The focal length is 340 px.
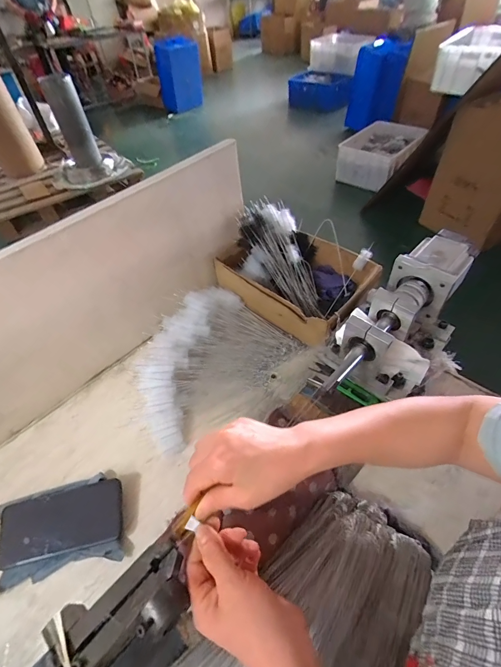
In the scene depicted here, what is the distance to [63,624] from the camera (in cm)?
27.2

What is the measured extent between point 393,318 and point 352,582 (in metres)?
0.328

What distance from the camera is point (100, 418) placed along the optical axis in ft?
1.835

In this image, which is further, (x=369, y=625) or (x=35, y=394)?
(x=35, y=394)

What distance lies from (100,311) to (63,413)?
201 mm

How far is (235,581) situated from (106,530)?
0.856 feet

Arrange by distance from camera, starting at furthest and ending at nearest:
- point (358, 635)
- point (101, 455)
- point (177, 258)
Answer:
point (177, 258) → point (101, 455) → point (358, 635)

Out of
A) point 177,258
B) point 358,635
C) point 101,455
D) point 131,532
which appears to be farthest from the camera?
point 177,258

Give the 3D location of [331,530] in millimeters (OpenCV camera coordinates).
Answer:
(95, 232, 395)

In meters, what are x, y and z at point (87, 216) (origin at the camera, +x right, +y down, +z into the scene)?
(-0.245, -0.176, 0.506)

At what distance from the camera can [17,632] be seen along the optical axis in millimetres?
397

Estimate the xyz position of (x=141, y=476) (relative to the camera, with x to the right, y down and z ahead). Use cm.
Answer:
(-16.3, 21.5, 50.4)

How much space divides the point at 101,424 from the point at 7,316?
218 millimetres

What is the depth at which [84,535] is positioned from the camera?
0.448m

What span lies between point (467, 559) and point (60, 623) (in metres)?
0.335

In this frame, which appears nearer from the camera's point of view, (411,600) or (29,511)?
(411,600)

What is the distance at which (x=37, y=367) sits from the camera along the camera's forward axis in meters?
0.526

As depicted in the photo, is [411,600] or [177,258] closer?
[411,600]

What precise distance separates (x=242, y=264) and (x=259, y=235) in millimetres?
72

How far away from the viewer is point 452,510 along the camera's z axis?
43.6cm

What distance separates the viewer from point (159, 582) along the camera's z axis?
0.289m

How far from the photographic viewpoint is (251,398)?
22.54 inches

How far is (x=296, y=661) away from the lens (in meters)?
0.249
